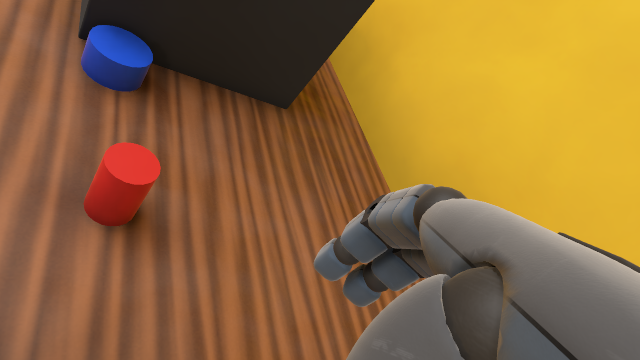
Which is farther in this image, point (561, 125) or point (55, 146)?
point (561, 125)

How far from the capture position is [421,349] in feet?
0.216

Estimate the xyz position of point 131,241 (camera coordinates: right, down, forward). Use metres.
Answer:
(-0.133, 0.044, 0.261)

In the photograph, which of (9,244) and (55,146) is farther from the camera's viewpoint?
(55,146)

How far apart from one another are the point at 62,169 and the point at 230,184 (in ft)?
0.438

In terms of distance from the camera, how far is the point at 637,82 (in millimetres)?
586

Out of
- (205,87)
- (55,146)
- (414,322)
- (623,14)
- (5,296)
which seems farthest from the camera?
(623,14)

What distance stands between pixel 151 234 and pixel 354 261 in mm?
176

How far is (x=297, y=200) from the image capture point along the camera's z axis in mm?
399

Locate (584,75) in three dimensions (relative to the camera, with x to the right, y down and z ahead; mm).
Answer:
(461, -182, 643)

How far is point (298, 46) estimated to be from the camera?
0.418 m

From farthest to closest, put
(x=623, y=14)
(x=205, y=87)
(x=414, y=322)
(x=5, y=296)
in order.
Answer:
1. (x=623, y=14)
2. (x=205, y=87)
3. (x=5, y=296)
4. (x=414, y=322)

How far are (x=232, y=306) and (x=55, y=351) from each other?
11.1cm

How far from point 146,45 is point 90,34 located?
48 millimetres

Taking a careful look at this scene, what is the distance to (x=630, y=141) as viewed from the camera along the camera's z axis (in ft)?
1.907

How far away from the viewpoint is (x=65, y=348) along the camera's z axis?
203 mm

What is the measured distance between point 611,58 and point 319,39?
0.529 m

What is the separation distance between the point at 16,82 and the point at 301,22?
25.7 cm

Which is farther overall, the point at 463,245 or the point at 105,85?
the point at 105,85

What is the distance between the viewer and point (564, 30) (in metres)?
0.679

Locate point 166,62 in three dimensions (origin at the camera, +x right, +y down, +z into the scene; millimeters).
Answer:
(-161, -123, 387)

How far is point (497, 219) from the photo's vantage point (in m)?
0.082

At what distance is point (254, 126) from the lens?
16.93 inches
